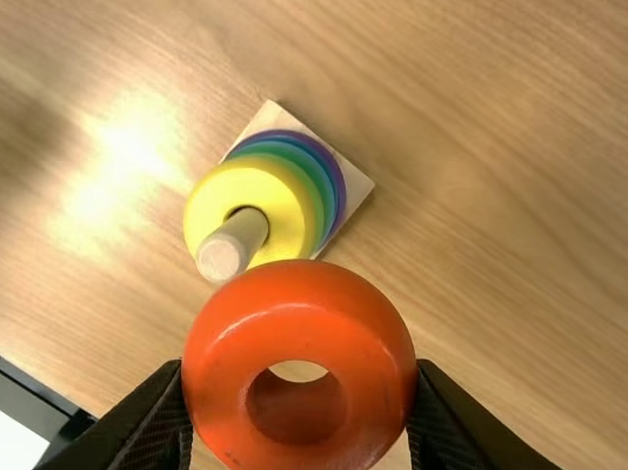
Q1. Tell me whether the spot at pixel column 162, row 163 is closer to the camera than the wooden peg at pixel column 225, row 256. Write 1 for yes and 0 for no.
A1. 0

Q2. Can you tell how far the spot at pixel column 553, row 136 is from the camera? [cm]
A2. approx. 29.1 centimeters

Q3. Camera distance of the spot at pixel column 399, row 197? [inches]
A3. approx. 11.8 inches

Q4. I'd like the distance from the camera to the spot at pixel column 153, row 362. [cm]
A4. approx. 32.2 centimeters

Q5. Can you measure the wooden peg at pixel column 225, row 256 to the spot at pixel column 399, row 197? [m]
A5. approx. 0.188 meters

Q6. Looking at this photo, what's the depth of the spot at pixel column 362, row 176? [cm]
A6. approx. 27.8 centimeters

